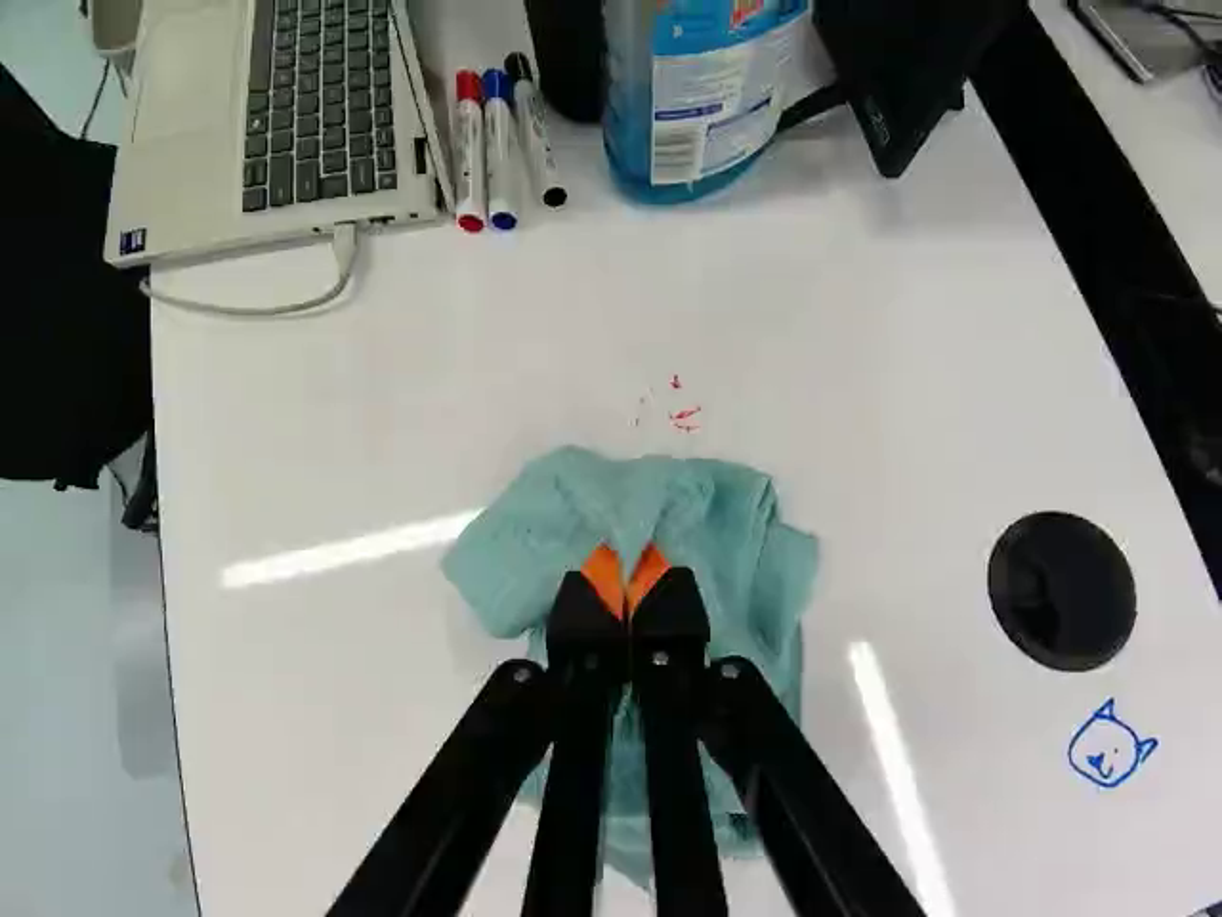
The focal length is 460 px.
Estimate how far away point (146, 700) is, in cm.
97.3
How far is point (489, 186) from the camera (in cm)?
29.9
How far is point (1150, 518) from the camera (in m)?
0.267
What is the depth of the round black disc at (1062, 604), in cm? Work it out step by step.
True size ≈ 9.0 cm
Edge pixels: (1062, 512), (1062, 671)
Size in the image = 671 - 512 = 159 px
Distance = focal length × true size / size in the image = 460 × 9.0 / 159 = 26.0 cm
